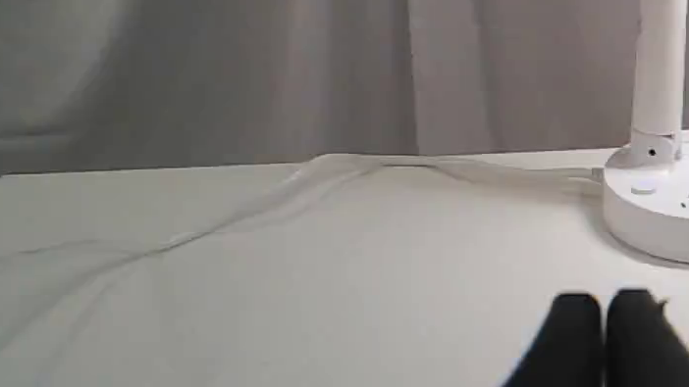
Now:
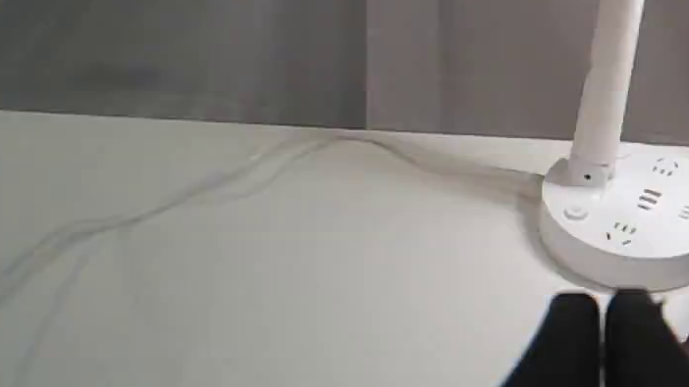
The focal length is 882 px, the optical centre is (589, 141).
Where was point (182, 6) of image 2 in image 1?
[236, 131]
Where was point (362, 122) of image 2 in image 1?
hidden
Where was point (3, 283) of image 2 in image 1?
[22, 312]
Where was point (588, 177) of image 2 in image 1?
[653, 153]
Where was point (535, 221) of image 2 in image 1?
[599, 213]
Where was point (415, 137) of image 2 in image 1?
[464, 158]
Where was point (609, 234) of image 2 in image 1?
[684, 203]
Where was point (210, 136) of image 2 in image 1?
[250, 176]
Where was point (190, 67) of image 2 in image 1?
hidden
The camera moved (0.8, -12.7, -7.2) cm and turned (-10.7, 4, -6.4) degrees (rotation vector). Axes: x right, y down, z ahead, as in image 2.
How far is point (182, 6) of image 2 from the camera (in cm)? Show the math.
Match in image 1: (236, 131)
Lens distortion: small
Corrected for the turn = (236, 131) rotated by (10.7, -4, 6.4) degrees = (166, -84)
Shift in y = -84 - 6 = -90 px
Pixels from centre = -84 - 141 = -225 px
Depth = (focal length · move down - pixels from centre · move ahead) / shift = (882 · (-12.7) - (-225) · (-7.2)) / (-90) = (-11201.4 - 1620) / (-90) = -12821.4 / (-90) = 142.5 cm
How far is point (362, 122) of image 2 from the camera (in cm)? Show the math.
Match in image 1: hidden, so can't triangulate
Depth ≈ 152.3 cm
